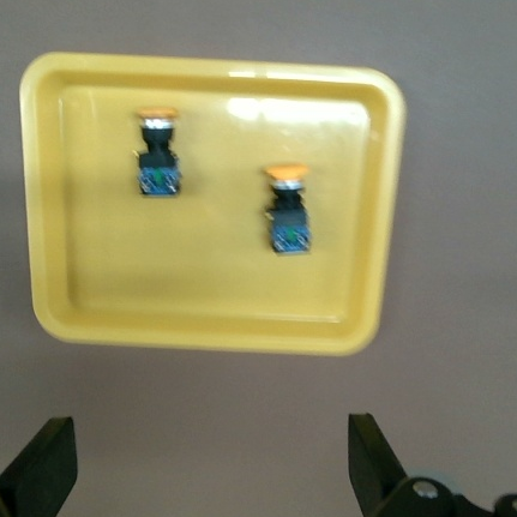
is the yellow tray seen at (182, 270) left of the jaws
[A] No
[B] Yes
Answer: B
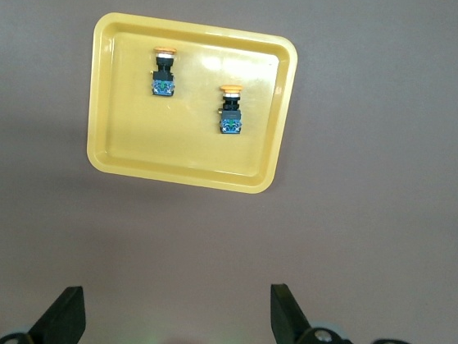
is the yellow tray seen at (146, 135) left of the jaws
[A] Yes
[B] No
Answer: A
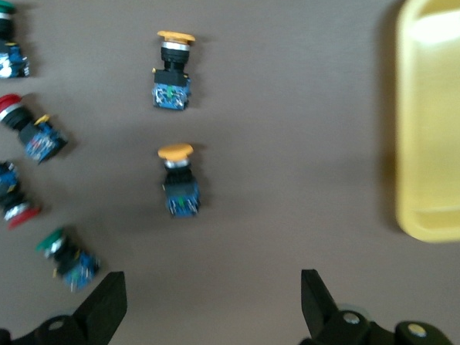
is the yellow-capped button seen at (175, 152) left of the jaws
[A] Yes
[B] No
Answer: A
